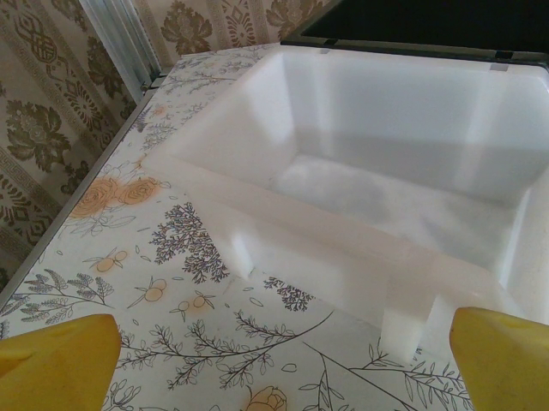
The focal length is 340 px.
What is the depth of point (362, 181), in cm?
22.4
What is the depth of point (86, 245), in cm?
23.4
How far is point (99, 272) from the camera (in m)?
0.215
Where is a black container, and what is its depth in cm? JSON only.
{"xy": [500, 30], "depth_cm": 23.1}
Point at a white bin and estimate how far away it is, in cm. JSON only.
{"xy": [378, 180], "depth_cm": 22.2}
